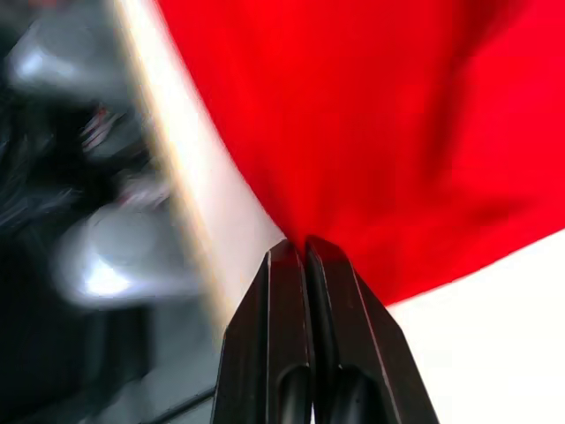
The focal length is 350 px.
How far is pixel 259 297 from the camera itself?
0.218 feet

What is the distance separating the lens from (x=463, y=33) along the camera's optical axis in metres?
0.144

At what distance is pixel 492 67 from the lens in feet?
0.454

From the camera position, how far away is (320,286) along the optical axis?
0.068 m

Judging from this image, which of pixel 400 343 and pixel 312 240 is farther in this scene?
pixel 312 240

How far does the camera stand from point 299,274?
71 millimetres

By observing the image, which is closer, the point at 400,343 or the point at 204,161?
the point at 400,343

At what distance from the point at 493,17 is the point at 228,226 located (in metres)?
0.142

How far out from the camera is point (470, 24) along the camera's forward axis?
0.474 ft

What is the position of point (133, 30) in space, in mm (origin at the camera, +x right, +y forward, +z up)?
(-79, 181, 95)

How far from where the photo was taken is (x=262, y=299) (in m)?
0.066

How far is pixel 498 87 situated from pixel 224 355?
5.71 inches

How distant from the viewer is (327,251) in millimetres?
77

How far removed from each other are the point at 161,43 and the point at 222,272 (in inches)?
4.89

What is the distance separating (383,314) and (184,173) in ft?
0.363

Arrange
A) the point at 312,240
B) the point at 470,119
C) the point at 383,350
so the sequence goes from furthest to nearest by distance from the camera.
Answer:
the point at 470,119, the point at 312,240, the point at 383,350

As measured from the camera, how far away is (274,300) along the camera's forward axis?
0.064 metres

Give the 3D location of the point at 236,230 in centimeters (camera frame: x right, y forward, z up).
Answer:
(-1.8, 13.3, -0.8)

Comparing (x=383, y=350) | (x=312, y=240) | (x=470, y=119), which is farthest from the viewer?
(x=470, y=119)

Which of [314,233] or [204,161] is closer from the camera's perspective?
[314,233]

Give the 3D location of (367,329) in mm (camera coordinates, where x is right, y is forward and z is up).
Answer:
(15, 61, -21)

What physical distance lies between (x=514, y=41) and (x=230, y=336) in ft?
0.528

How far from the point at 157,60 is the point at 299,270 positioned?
15.0 centimetres
